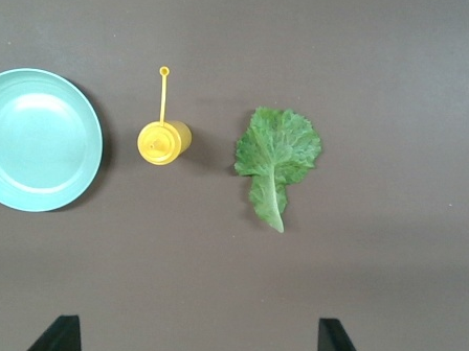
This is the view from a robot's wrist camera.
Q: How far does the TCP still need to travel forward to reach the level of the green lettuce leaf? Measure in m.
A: 0.412 m.
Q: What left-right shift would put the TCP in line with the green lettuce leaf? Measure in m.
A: 0.085 m right.
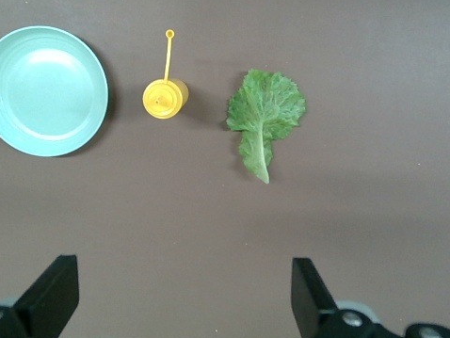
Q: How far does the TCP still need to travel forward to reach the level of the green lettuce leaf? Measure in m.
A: 0.408 m.
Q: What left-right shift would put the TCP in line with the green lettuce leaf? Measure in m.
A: 0.100 m right.
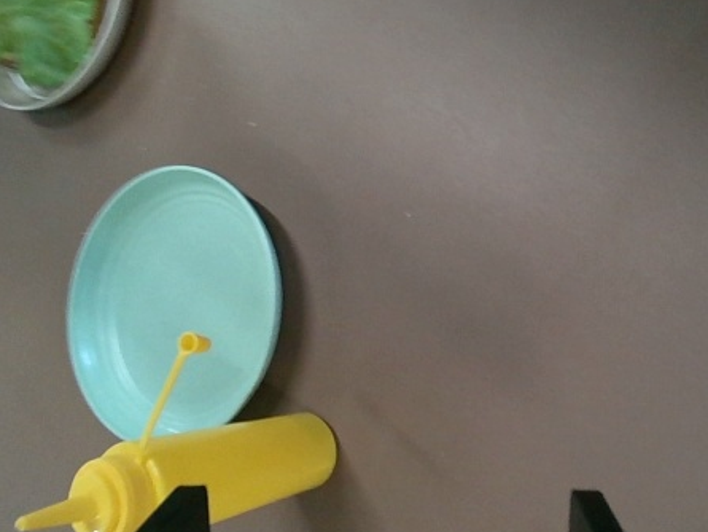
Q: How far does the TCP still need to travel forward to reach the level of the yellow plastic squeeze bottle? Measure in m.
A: 0.155 m.
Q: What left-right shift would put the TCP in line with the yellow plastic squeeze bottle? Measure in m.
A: 0.080 m left.
